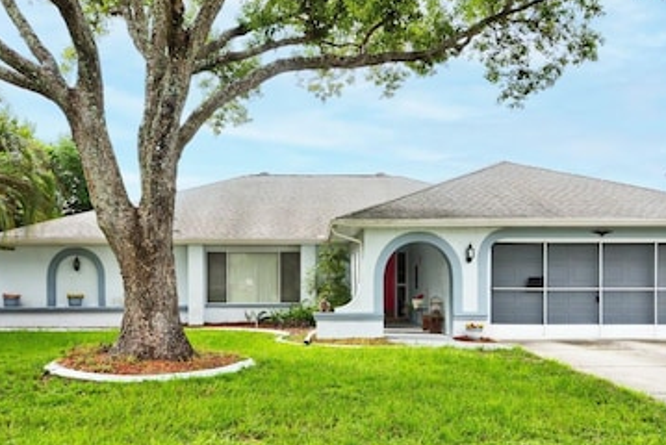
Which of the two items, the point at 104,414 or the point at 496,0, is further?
the point at 496,0

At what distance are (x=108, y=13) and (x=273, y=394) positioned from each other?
10520 millimetres

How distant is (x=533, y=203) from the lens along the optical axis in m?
14.2

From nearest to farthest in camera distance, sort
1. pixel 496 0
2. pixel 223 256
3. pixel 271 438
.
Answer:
pixel 271 438 → pixel 496 0 → pixel 223 256

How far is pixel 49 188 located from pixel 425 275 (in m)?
10.7

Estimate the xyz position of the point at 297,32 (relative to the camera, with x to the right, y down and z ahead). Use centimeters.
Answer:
(-73, -386, 1260)

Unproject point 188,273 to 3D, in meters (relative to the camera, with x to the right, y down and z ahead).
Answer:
(-4.22, 1.52, 17.17)

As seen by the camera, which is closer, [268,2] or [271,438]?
[271,438]

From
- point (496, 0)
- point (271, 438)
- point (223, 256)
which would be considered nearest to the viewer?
point (271, 438)

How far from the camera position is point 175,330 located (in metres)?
9.30

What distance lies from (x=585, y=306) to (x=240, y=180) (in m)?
12.9

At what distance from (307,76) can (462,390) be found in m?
9.89

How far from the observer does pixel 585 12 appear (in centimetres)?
1198

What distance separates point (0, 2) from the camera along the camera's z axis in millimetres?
9584

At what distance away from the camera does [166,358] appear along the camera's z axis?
29.8ft

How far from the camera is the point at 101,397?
6.91 metres

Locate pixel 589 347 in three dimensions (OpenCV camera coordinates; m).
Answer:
(5.23, 2.58, 11.90)

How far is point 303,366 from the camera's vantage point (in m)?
9.01

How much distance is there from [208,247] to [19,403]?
10805 mm

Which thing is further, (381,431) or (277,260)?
(277,260)

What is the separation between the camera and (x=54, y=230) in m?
17.2

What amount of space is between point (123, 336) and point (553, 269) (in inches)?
377

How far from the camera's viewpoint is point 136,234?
9.30 metres
